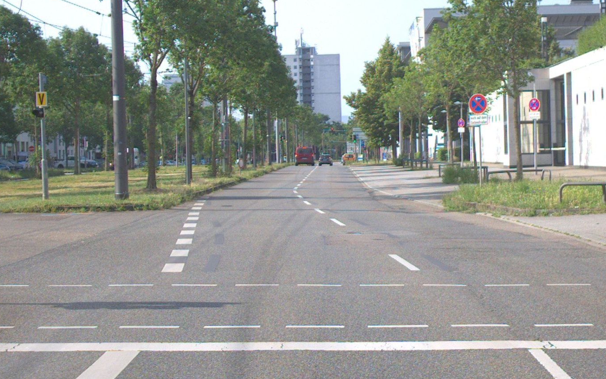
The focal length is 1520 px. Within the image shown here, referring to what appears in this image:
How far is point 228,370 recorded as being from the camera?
35.1 feet

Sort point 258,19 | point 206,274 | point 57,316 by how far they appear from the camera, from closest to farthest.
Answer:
point 57,316 < point 206,274 < point 258,19

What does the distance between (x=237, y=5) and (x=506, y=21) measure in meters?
8.71

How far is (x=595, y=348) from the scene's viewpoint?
38.5 feet

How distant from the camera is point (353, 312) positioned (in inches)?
575

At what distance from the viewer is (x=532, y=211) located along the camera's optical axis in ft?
113

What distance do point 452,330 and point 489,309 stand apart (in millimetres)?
1870

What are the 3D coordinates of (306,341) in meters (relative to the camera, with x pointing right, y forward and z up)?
(0.03, 12.23, -1.21)

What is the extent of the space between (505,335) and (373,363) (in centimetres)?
184

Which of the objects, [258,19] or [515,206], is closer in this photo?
[515,206]

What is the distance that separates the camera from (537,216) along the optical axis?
3389 centimetres

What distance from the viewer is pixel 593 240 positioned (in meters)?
26.3

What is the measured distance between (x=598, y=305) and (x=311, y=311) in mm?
2888

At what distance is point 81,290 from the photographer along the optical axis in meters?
16.9

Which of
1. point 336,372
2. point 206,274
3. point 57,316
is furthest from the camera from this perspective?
point 206,274

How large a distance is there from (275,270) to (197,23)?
28.1 meters

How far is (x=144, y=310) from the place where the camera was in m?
14.6

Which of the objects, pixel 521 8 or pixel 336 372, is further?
pixel 521 8

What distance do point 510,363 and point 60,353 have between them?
11.2ft

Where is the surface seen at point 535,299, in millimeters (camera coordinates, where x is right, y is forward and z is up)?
(2412, 15753, -1132)

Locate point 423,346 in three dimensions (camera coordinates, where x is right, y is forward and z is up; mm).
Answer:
(943, 11938, -1224)

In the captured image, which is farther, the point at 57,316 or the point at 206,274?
the point at 206,274

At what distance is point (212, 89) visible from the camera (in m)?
62.2
